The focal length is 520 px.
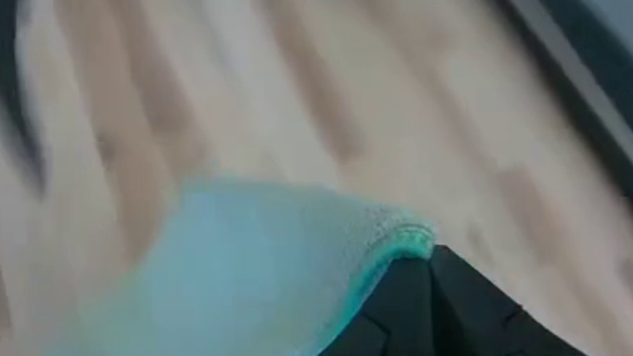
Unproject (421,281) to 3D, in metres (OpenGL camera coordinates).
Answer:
(0.018, -0.017, -0.087)

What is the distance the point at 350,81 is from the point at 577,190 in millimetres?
226

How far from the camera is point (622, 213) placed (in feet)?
1.431

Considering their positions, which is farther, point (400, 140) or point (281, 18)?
point (281, 18)

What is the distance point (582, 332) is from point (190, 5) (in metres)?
0.451

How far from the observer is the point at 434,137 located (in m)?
0.461

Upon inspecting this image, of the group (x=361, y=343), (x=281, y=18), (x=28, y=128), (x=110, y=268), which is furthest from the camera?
(x=281, y=18)

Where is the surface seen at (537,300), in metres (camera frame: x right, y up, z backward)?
(0.176, -0.098, -0.402)

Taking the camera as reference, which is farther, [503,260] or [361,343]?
[503,260]

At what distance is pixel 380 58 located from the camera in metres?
0.494

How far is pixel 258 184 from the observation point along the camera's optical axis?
43.7cm

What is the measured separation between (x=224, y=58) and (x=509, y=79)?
0.885 ft

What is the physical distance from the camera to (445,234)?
0.423 metres

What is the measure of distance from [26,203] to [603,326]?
46.1 cm

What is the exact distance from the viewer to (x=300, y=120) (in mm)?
463

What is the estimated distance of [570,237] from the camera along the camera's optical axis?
0.425 metres

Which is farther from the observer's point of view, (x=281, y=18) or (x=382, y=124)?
(x=281, y=18)

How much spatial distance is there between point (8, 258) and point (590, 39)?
0.885 m

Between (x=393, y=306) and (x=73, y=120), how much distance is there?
0.440 meters

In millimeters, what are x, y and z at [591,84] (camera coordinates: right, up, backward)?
(261, 89, -473)

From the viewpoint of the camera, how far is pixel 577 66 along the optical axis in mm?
480

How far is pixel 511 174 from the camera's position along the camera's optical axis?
44.8cm

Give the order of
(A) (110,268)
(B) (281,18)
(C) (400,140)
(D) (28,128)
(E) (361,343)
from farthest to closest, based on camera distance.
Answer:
(B) (281,18) > (C) (400,140) > (A) (110,268) > (D) (28,128) > (E) (361,343)
